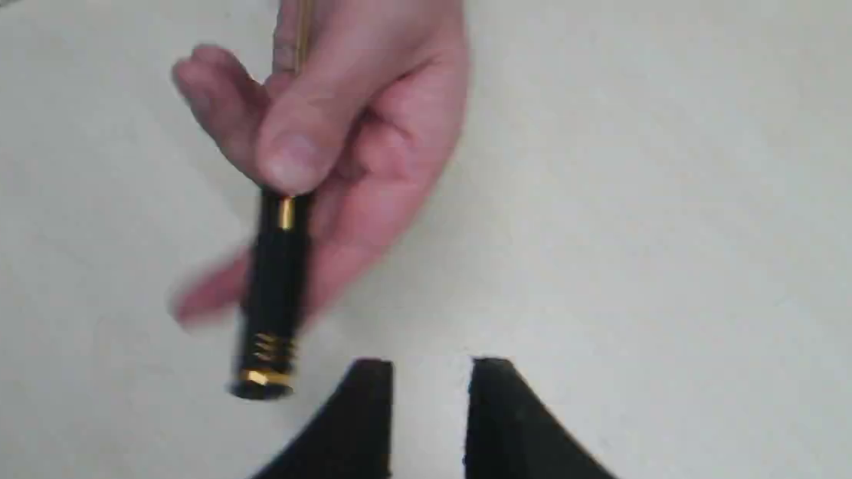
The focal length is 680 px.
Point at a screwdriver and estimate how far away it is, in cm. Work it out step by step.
Position in the image: (272, 291)
Edge pixels: (247, 291), (302, 299)
Apparent size = √((302 - 247)² + (299 - 291)²) = 56 px
Real size ≈ 1.5 cm
Distance from the camera = focal length × real size / apparent size = 680 × 1.5 / 56 = 18.2 cm
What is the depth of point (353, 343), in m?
0.330
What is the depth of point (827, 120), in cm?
34.7
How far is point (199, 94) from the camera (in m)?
0.179
